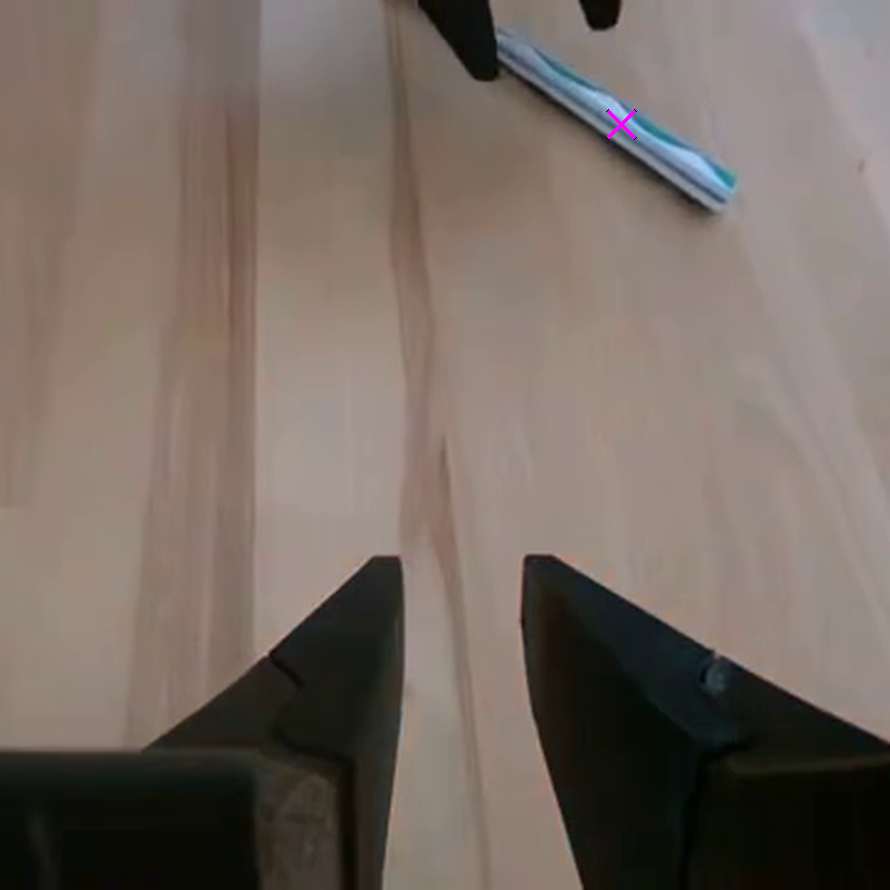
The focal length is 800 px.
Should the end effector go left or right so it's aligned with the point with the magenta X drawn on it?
right
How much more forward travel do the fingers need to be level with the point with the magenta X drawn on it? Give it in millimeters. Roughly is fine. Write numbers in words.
one hundred ninety-two millimetres
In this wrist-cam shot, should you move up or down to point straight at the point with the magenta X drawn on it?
up
